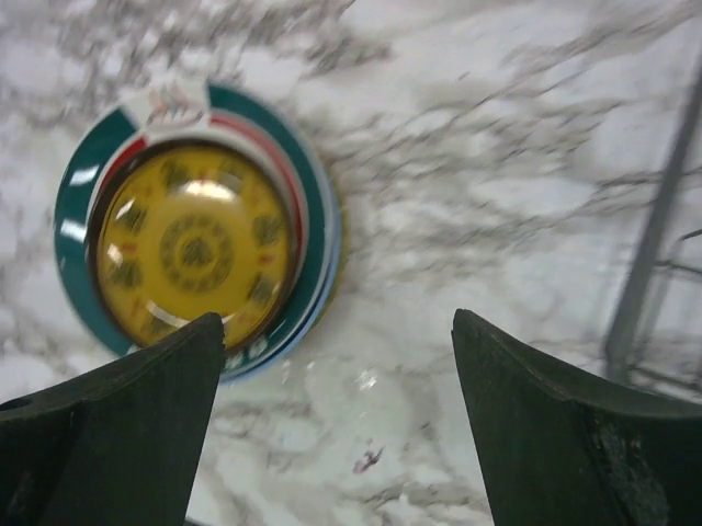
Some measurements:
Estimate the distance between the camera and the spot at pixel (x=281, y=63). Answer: 331 millimetres
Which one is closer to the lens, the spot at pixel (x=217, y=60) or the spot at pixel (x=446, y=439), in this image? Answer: the spot at pixel (x=446, y=439)
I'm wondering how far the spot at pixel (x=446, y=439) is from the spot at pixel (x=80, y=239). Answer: 285 millimetres
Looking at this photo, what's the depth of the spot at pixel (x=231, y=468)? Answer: 331 millimetres
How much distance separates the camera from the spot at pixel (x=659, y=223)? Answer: 255 millimetres
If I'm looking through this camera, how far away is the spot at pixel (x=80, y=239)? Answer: 295 millimetres
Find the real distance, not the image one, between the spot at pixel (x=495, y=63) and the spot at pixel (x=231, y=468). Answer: 351 millimetres
